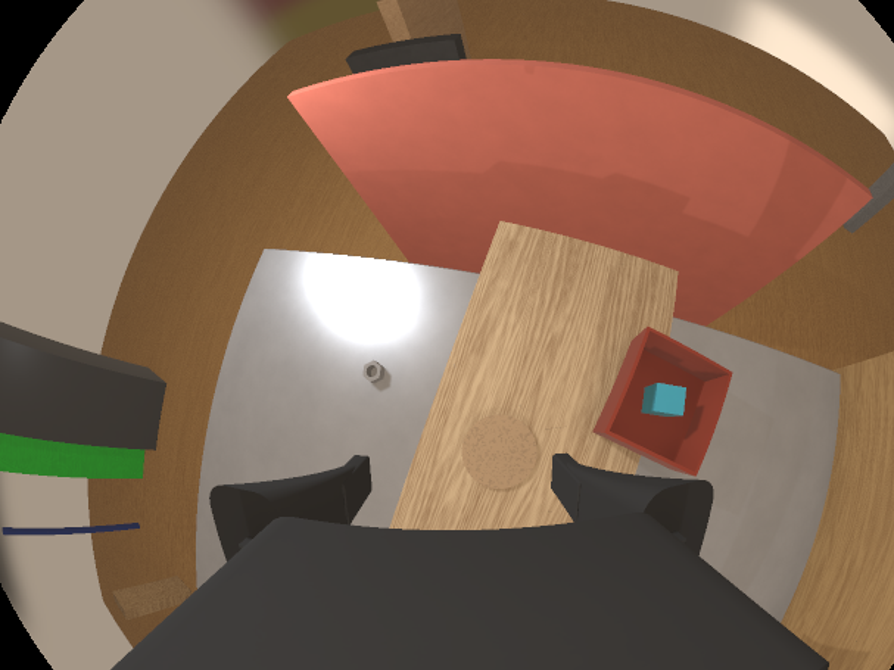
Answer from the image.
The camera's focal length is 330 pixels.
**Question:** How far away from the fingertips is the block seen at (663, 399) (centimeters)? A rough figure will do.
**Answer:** I estimate 28 centimeters.

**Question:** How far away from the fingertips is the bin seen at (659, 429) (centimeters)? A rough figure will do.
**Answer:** I estimate 32 centimeters.

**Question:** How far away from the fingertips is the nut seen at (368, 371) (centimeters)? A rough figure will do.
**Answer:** I estimate 32 centimeters.

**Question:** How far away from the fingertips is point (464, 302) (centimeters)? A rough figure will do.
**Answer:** I estimate 32 centimeters.

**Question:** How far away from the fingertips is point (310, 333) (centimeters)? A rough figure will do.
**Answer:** I estimate 42 centimeters.

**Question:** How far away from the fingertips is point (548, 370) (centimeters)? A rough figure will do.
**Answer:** I estimate 27 centimeters.

